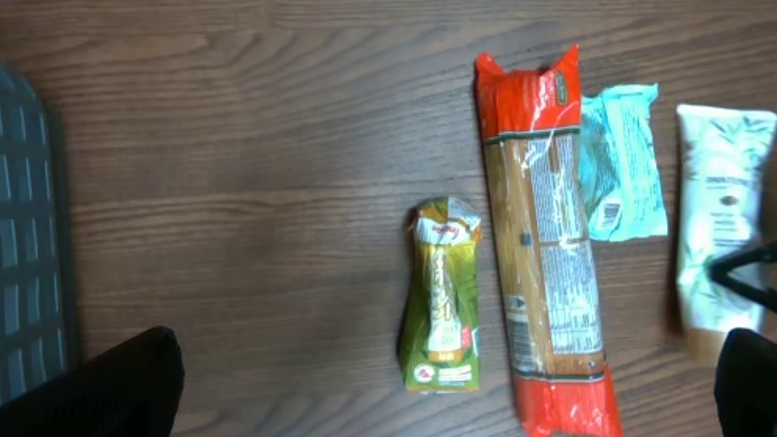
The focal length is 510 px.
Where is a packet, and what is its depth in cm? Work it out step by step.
Location: (527, 99)
Opposite edges: (499, 256), (589, 246)
Size in the image = √((589 - 499)² + (256 - 246)²) = 91 px
Actual size ≈ 6.8 cm
Distance from the camera = focal length × actual size / size in the image = 510 × 6.8 / 91 = 38.1 cm
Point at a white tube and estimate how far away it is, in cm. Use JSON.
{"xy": [729, 135], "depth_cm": 41.5}
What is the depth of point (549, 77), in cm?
37.4
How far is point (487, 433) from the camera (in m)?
0.409
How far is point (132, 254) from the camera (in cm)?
37.5
